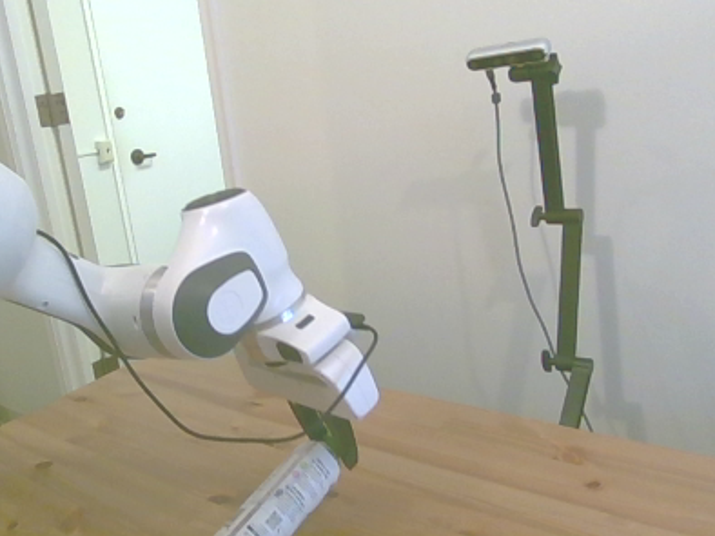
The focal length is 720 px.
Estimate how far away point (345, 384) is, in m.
0.70
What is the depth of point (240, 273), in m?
0.66
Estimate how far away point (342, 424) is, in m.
0.79
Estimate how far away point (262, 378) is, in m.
0.83
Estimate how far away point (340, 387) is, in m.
0.69
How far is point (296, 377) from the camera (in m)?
0.76
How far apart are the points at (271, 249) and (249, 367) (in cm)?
19.2
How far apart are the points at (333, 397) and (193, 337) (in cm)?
17.3
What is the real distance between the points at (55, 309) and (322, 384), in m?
0.27
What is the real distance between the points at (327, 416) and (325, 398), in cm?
4.6
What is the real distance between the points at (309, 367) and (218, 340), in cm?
11.1
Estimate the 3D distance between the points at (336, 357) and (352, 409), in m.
0.05
